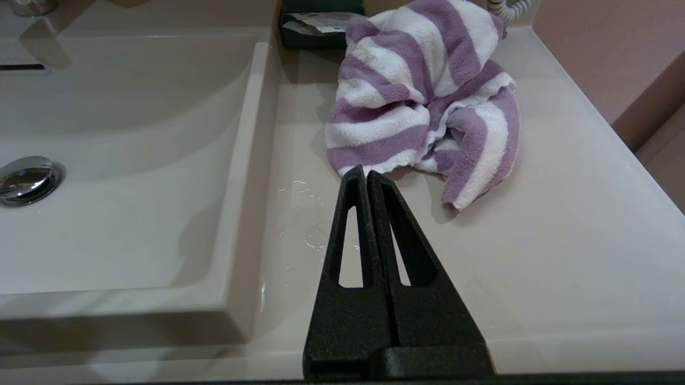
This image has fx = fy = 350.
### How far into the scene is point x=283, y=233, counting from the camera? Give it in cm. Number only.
28.5

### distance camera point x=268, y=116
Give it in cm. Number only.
33.9

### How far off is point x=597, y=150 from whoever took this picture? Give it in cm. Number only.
32.8

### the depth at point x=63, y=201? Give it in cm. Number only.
37.7

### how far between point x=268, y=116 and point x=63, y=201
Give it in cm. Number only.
25.3

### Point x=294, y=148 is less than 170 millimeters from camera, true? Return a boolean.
False

